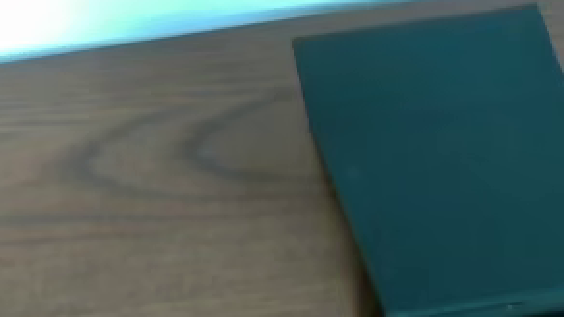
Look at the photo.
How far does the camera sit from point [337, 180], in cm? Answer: 43.1
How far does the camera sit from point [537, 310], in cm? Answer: 37.6
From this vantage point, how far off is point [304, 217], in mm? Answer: 451
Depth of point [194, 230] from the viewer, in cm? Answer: 44.0
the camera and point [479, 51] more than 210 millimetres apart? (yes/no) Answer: yes
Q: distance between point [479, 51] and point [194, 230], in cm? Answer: 26.4
